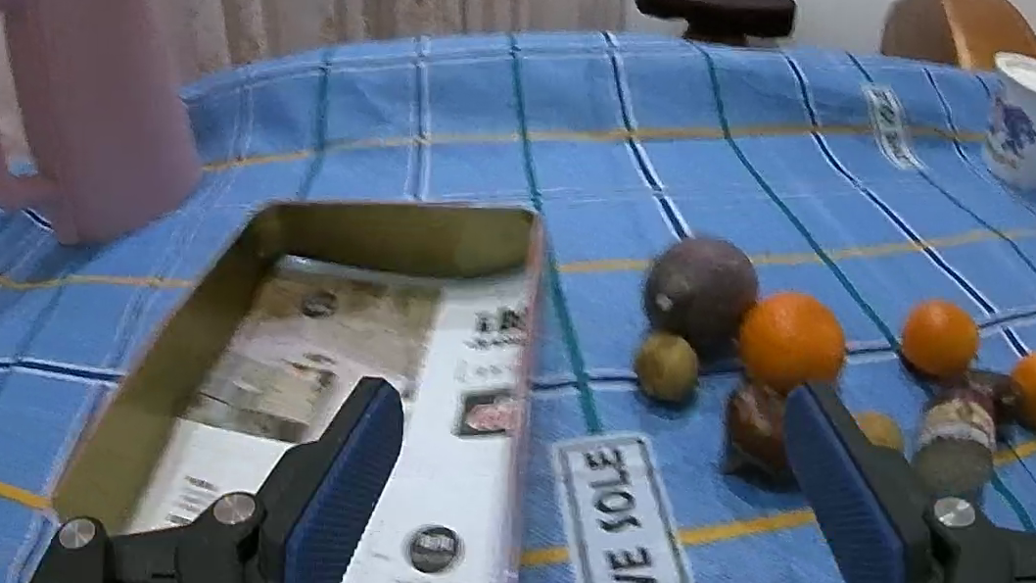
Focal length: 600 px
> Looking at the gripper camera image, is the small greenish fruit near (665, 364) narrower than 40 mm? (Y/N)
Y.
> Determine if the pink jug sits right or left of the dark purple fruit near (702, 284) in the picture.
left
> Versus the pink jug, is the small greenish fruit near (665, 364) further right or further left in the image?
right
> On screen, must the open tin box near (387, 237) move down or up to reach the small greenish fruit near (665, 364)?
down
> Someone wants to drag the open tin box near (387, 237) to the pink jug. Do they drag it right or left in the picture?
left
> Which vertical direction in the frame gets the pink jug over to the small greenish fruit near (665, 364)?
down
